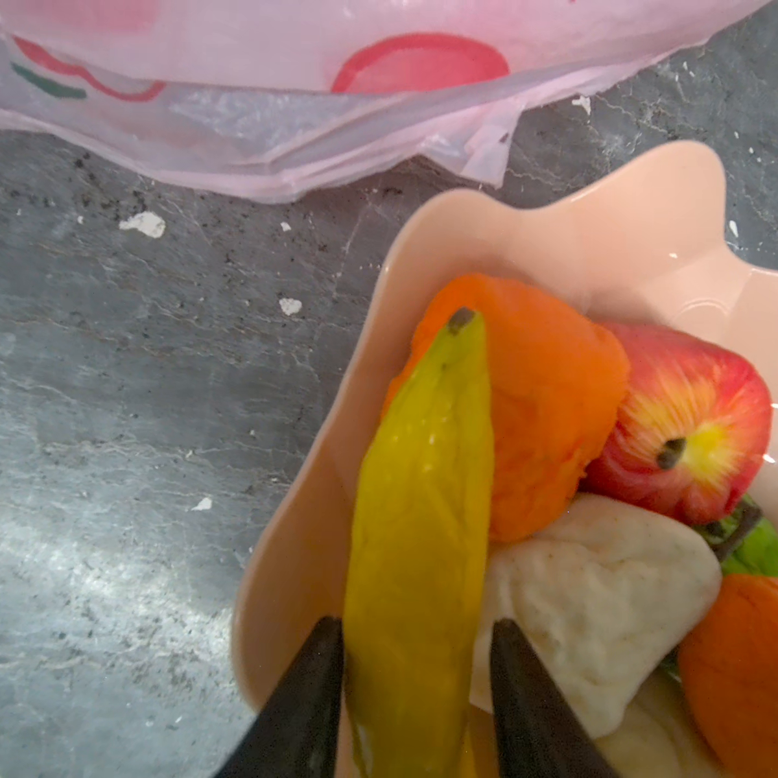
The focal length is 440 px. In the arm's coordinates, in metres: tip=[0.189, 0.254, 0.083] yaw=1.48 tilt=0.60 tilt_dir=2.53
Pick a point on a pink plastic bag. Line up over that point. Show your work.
Pink plastic bag: pixel (249, 98)
Where the gripper would land: (413, 638)
Gap right in the picture ≈ -0.035 m
Gap up in the picture ≈ 0.120 m
Picture right, in the arm's axes = (cos(yaw), sin(yaw)) = (cos(1.48), sin(1.48)) = (0.091, 0.996)
Picture up, in the arm's axes = (-sin(yaw), cos(yaw)) = (-0.996, 0.091)
Move = gap right × picture right + gap up × picture up = -0.035 × (0.091, 0.996) + 0.120 × (-0.996, 0.091) = (-0.123, -0.024) m
New position = tip + move = (0.189, 0.254) + (-0.123, -0.024) = (0.066, 0.230) m
Length of the move = √((-0.123)² + (-0.024)²) = 0.125 m
Lined up to begin with (within 0.02 m)? 0.125 ≥ 0.02, so no
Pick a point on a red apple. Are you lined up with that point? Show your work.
Red apple: pixel (677, 463)
Where the gripper would land: (413, 638)
Gap right in the picture ≈ 0.083 m
Gap up in the picture ≈ 0.032 m
Picture right, in the arm's axes = (cos(yaw), sin(yaw)) = (cos(1.48), sin(1.48)) = (0.091, 0.996)
Picture up, in the arm's axes = (-sin(yaw), cos(yaw)) = (-0.996, 0.091)
Move = gap right × picture right + gap up × picture up = 0.083 × (0.091, 0.996) + 0.032 × (-0.996, 0.091) = (-0.024, 0.086) m
New position = tip + move = (0.189, 0.254) + (-0.024, 0.086) = (0.165, 0.340) m
Length of the move = √((-0.024)² + 0.086²) = 0.089 m
Lined up (within 0.02 m)? 0.089 ≥ 0.02, so no
